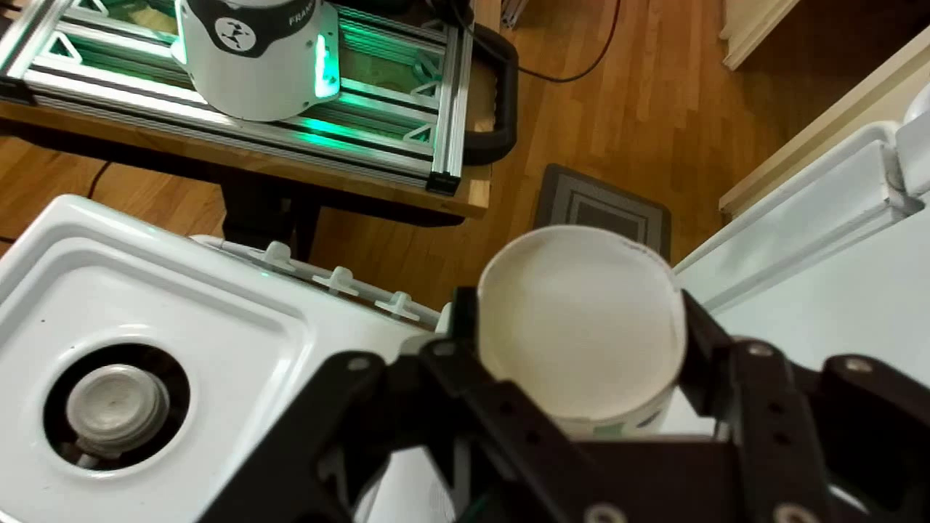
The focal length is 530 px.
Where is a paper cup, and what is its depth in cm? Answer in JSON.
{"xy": [579, 293], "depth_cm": 15.0}
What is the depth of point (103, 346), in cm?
44.5
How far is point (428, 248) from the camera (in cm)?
169.1
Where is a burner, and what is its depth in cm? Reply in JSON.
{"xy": [118, 402], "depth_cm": 41.8}
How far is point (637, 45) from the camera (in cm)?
250.5
